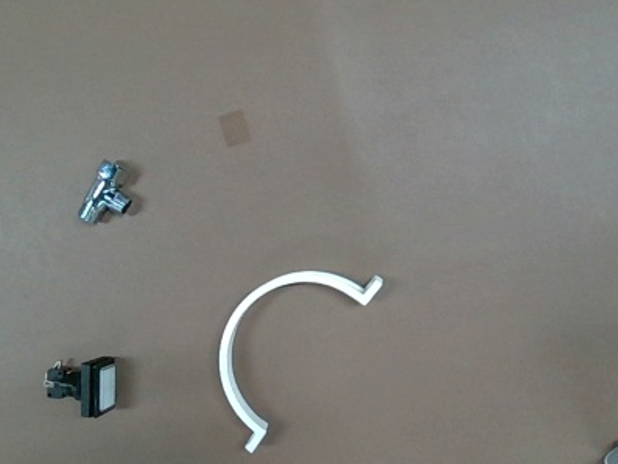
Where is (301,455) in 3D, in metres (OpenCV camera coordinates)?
(-0.007, 0.212, 0.560)

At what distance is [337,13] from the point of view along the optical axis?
0.555m

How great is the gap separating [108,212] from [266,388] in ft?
0.725

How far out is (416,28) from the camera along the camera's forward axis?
55.2cm

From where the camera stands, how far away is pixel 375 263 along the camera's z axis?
21.89 inches

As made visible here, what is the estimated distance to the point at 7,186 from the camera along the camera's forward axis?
57.0 centimetres

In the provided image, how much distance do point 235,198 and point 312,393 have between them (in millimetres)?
195

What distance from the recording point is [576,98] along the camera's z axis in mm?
547

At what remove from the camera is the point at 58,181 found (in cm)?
56.8

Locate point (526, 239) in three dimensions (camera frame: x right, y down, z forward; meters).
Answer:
(0.200, 0.007, 0.550)

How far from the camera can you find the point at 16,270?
57.0 cm

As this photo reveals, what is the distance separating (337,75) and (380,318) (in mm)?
226

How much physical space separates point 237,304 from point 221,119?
0.171 meters

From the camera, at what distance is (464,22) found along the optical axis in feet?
1.806

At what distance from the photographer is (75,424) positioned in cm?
56.9

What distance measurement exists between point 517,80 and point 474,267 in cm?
17.3

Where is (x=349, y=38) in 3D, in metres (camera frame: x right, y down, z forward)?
(0.037, -0.175, 0.555)

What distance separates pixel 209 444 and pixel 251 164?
0.267 meters
